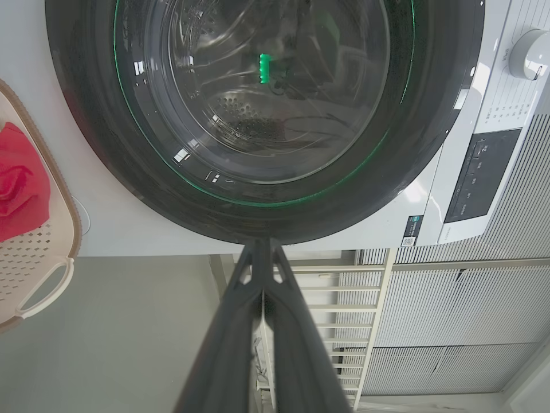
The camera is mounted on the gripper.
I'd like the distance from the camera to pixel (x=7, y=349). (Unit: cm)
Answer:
Somewhere near 44.3 centimeters.
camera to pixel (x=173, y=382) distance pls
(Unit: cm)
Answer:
It's roughly 106.7 centimeters from the lens.
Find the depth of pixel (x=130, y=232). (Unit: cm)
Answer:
50.5 centimeters, roughly.
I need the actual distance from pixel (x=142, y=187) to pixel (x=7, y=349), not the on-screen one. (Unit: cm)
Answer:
They're about 39.8 centimeters apart.
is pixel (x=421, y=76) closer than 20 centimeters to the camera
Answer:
No.
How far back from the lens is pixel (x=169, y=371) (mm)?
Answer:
Roughly 1040 millimeters from the viewpoint.
